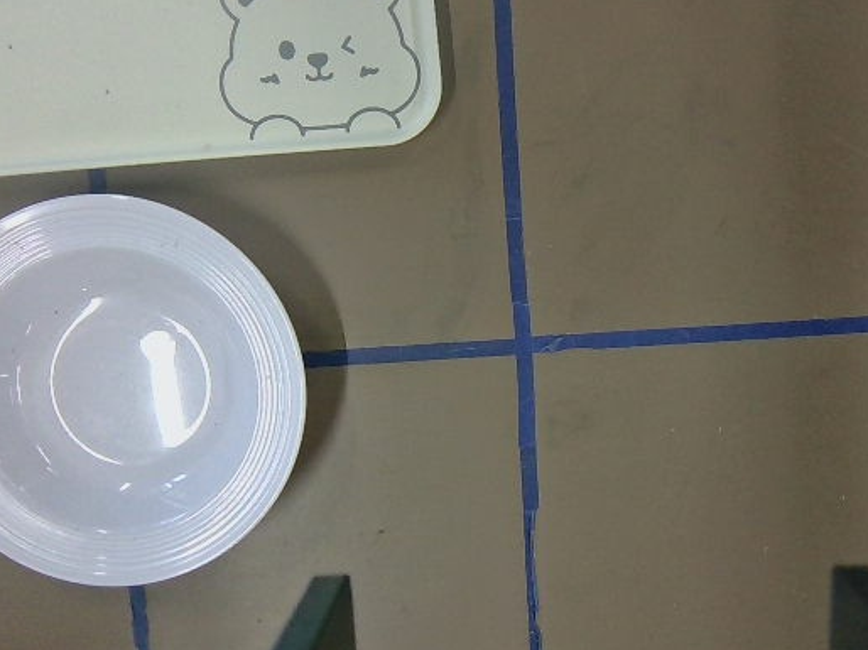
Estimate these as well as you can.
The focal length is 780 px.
[request] Relative to the TCP, is the white round plate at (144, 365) off to the right?
[reply] no
